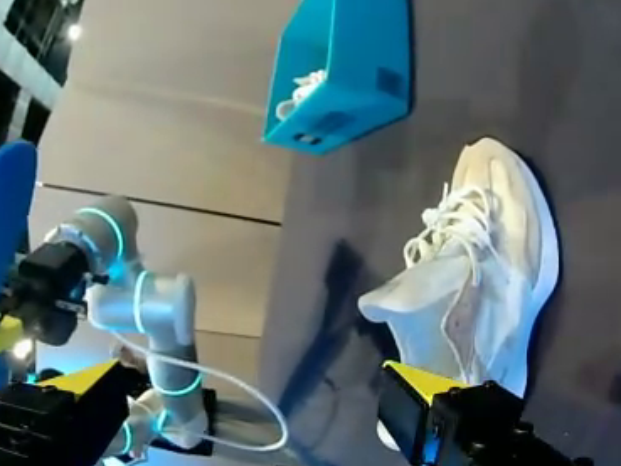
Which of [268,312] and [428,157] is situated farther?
[268,312]

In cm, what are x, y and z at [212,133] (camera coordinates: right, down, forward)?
(-51.0, -53.6, 179.1)

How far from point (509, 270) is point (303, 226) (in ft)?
2.123

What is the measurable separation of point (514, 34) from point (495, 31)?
0.114 feet

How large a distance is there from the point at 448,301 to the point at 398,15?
492mm

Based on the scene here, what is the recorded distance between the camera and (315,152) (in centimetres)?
80.2

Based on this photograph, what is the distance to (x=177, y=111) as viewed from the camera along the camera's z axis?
173.1cm

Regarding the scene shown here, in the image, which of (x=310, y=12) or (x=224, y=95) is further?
(x=224, y=95)

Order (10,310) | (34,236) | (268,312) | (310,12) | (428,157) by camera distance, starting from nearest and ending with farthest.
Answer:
(10,310) → (428,157) → (310,12) → (268,312) → (34,236)

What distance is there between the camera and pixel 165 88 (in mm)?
1715

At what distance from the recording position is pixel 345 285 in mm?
618

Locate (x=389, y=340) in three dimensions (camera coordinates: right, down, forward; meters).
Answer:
(0.112, 0.147, 0.466)

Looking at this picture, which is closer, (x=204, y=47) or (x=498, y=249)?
(x=498, y=249)

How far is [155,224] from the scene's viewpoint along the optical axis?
1.651 m

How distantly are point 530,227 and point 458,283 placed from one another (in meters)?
0.085

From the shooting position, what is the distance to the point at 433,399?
0.079m

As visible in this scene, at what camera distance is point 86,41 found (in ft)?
4.795

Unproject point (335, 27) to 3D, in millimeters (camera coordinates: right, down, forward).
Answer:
(47, -299, 457)

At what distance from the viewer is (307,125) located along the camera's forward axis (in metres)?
0.636

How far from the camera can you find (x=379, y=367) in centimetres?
47.2

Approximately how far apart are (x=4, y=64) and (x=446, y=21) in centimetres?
613.2

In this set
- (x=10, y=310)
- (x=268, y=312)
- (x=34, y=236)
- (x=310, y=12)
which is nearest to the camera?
(x=10, y=310)

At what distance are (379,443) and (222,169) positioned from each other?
159.5cm
